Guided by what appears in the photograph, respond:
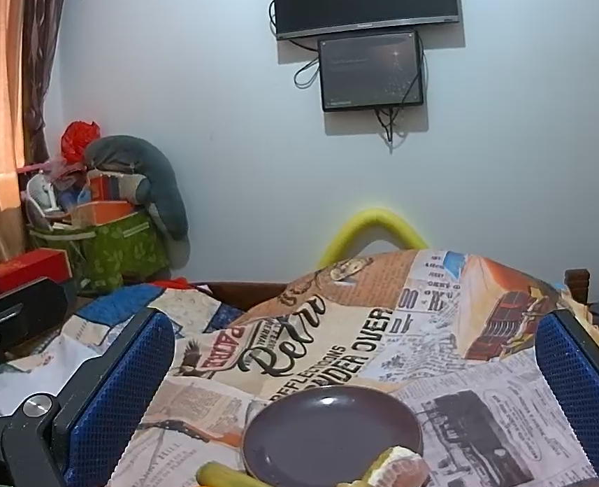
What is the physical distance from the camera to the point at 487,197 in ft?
5.224

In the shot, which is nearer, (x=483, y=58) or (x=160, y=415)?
(x=160, y=415)

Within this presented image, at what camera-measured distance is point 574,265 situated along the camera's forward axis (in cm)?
156.0

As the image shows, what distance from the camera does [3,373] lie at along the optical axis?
844 millimetres

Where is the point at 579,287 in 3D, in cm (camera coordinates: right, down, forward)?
(72.6, 13.4, 96.2)

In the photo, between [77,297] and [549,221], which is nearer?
[77,297]

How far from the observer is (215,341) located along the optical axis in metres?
0.702

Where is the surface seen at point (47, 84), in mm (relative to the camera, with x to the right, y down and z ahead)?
(-1398, -801, 1943)

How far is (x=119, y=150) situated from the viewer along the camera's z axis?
1.822 metres

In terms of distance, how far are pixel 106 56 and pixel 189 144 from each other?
0.706 m

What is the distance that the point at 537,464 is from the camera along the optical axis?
1.185 ft

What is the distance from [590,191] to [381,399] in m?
1.487

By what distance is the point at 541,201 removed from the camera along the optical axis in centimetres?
152.9

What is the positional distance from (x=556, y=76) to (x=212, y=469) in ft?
5.550

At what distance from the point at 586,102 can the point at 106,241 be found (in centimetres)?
200.9

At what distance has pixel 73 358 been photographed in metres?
0.867

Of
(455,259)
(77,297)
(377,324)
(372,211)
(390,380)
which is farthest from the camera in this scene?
(372,211)
